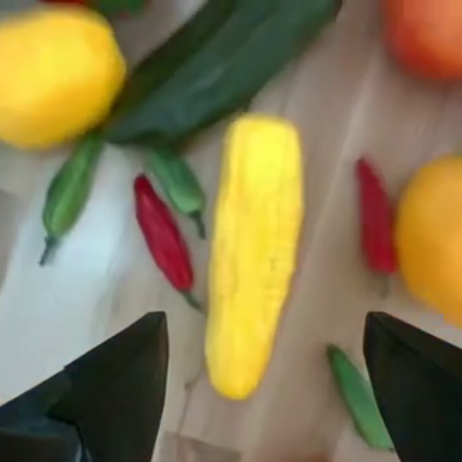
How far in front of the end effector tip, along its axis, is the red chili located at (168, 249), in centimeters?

9.6

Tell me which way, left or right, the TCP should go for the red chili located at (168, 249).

left

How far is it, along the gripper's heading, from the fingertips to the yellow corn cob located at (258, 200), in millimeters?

81

